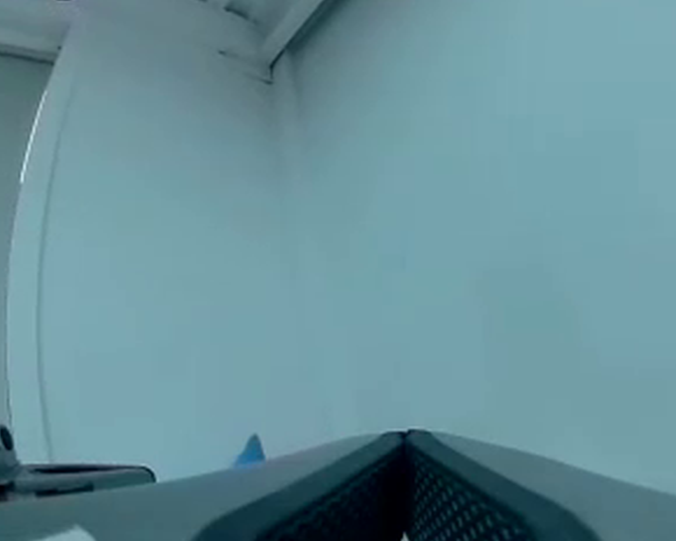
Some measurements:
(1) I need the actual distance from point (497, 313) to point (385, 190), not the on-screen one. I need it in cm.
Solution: Roughly 57.7 cm.
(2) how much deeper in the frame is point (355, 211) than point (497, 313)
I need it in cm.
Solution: Roughly 46.5 cm.
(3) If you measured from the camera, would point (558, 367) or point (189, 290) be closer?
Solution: Point (558, 367).
